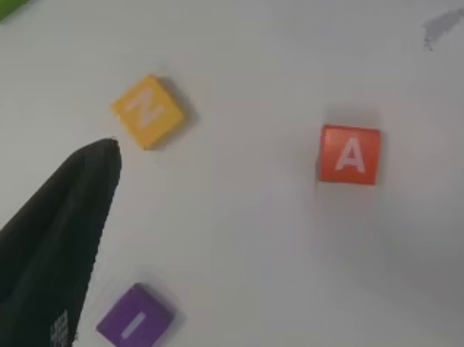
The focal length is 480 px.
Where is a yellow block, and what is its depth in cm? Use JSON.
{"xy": [151, 116], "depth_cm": 25.2}
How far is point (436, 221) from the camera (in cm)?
26.7
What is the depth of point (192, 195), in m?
0.269
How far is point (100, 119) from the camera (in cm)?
26.9
